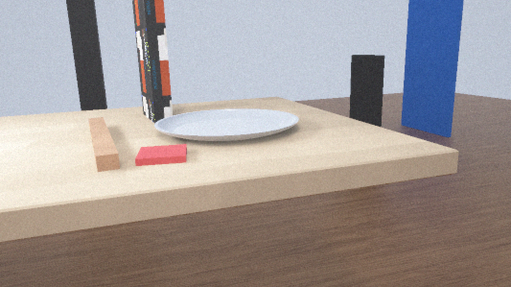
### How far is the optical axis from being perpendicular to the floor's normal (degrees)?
14

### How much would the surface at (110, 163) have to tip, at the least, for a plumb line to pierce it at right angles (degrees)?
90

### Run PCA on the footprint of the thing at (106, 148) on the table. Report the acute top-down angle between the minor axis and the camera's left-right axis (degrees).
24

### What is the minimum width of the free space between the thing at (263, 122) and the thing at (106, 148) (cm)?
6.3

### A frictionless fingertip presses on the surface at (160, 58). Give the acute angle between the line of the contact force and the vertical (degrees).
90

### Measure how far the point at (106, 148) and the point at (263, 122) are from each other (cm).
27.0

